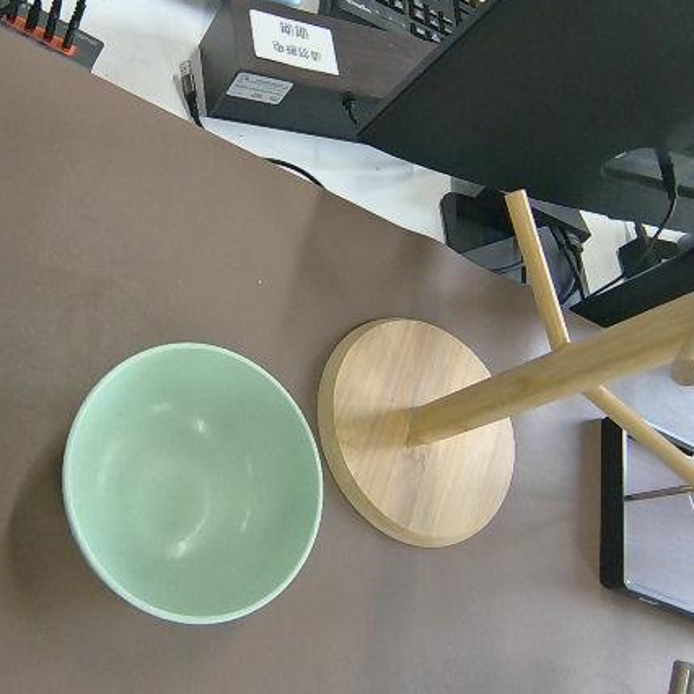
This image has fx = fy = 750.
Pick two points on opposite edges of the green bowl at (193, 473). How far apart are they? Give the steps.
Physical size ≈ 13.2 cm
Edges: (95, 386), (290, 581)
Size in the image = √((290 - 95)² + (581 - 386)²) = 276 px
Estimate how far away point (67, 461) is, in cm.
33.8
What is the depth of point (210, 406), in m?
0.408
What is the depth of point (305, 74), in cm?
63.1
